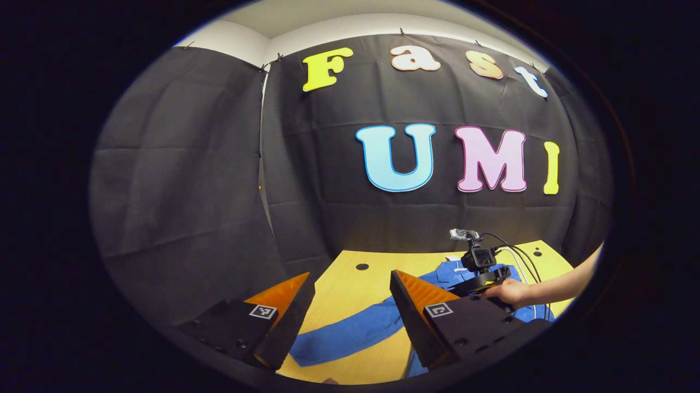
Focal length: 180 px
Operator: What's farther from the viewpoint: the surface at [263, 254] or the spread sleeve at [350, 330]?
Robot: surface at [263, 254]
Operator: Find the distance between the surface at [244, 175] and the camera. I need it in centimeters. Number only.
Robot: 73.3
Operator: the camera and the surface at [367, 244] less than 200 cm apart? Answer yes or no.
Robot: Yes
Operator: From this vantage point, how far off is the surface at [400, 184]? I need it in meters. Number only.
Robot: 0.709
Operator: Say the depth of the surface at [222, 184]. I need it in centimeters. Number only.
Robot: 62.7
